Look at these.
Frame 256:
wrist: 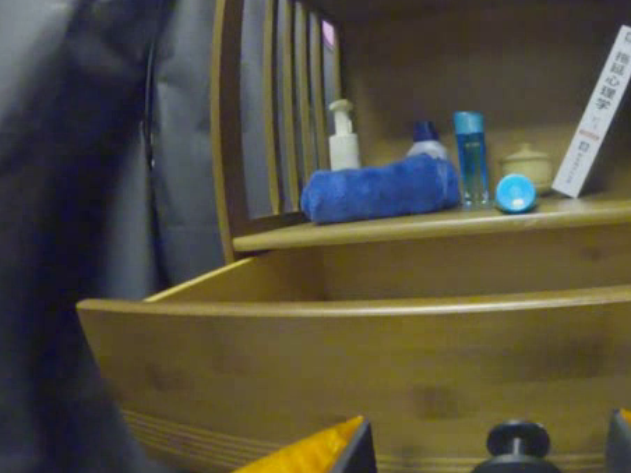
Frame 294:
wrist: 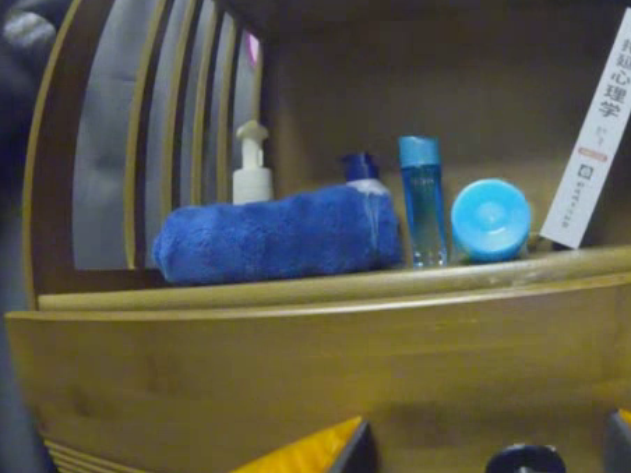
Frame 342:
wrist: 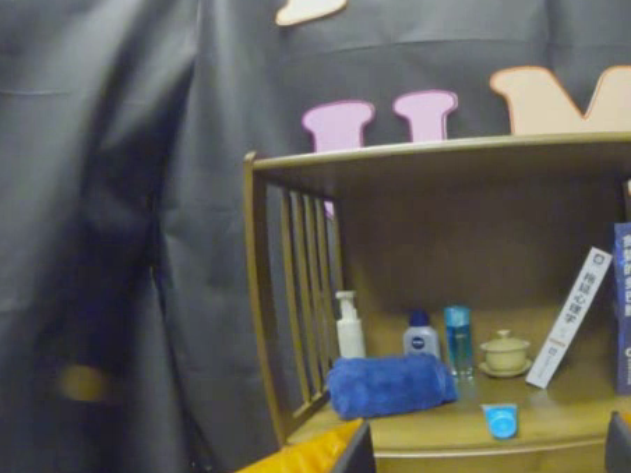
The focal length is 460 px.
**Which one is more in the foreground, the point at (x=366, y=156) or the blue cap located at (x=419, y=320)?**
It looks like the point at (x=366, y=156) is nearer.

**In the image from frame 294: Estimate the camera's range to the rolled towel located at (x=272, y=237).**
Its depth is about 30.2 centimeters.

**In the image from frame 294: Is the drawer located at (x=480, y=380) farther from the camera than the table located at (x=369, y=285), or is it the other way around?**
The table sits farther back.

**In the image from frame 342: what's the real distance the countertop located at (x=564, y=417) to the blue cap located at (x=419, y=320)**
approx 34.1 centimeters

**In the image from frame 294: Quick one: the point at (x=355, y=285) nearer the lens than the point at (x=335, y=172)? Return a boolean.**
true

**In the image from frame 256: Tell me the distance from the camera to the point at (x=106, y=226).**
Depth: 79.6 centimeters.

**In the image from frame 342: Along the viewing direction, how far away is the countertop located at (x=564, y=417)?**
46.4 centimeters or so.

